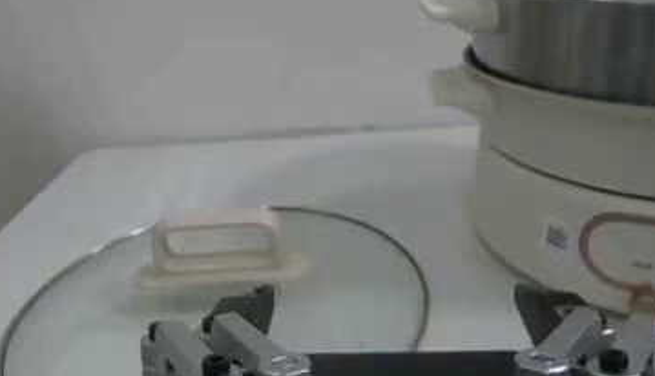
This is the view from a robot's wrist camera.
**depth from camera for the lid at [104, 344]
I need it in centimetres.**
I'd say 40.2 cm.

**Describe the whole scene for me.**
A white table stands against a pale wall, with a round glass lid with a cream handle lying on it. To the right is a cream electric cooker with a metal section on top. Two gripper fingers reach in from the bottom of the picture.

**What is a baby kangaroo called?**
A joey

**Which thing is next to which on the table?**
The round glass lid is next to the cream-coloured electric cooker, to its left.

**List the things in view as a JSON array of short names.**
["glass lid", "electric cooker", "white table", "wall", "gripper"]

